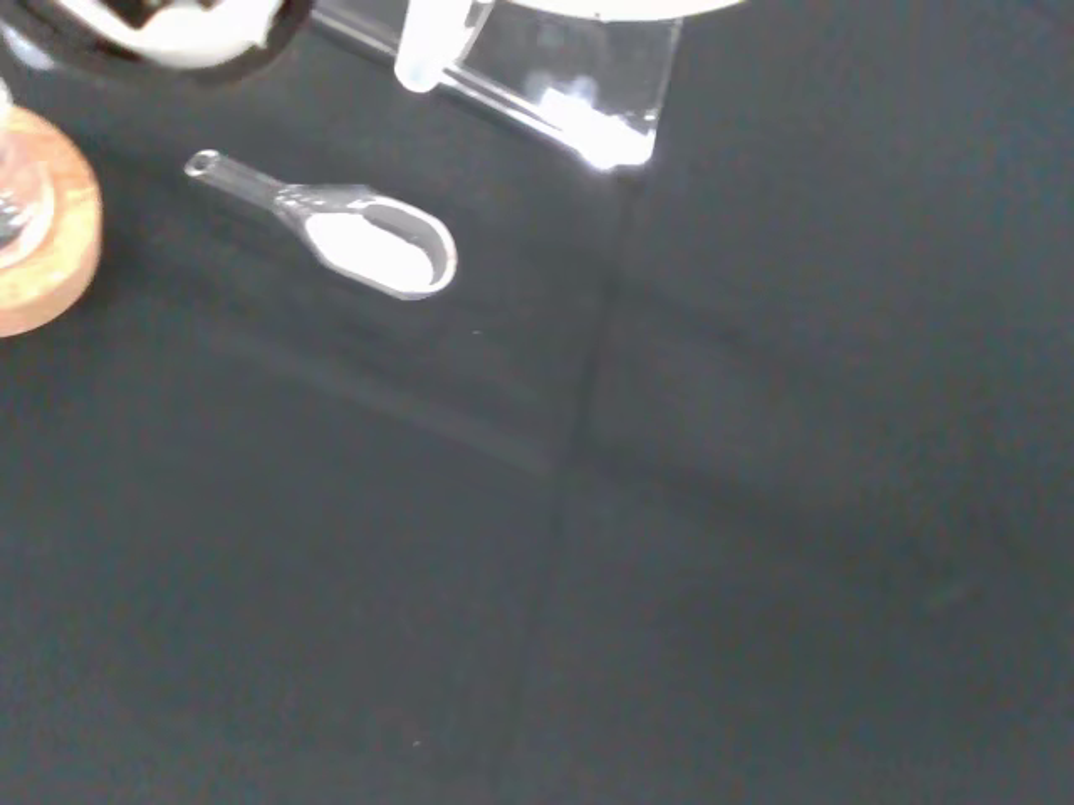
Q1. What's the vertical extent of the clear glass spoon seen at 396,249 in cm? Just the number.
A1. 2.3

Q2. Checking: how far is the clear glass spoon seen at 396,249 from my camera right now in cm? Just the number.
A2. 41.6

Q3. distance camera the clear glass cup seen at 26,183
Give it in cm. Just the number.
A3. 33.8

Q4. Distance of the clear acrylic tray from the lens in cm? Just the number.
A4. 49.0

